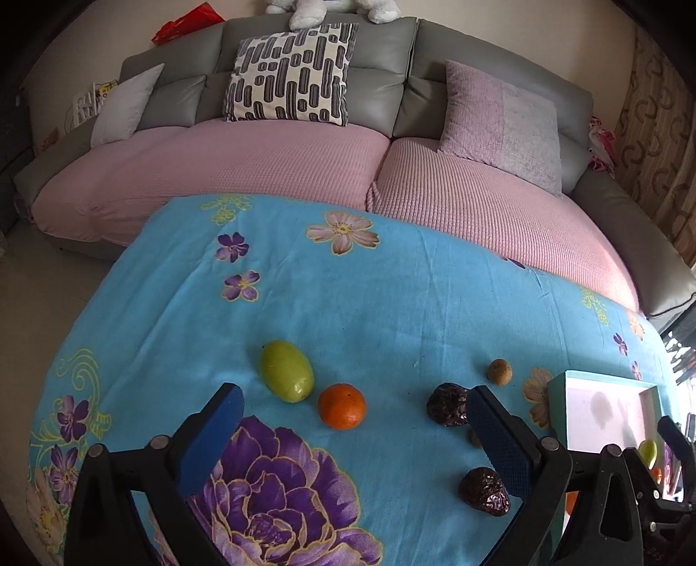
Where along the depth axis is the spot at (255,521), counting from the camera? Don't use digits. -> one hundred thirty-two millimetres
Please tell me whether the spot at (322,377) or the spot at (529,281) is farther from the camera. -> the spot at (529,281)
Measure the straight-line distance from the spot at (520,238) to the spot at (210,143). Don't use digits. -> six hundred ninety-two millimetres
How far does the camera sit from the spot at (389,139)? Don't use digits. -> seven hundred fifty-three millimetres
Looking at this photo, is the spot at (520,238) farther from the camera than the spot at (450,304)? -> yes
Compute the depth of the spot at (210,143) in camera coordinates. Don't use digits. -> four hundred eighty-one millimetres
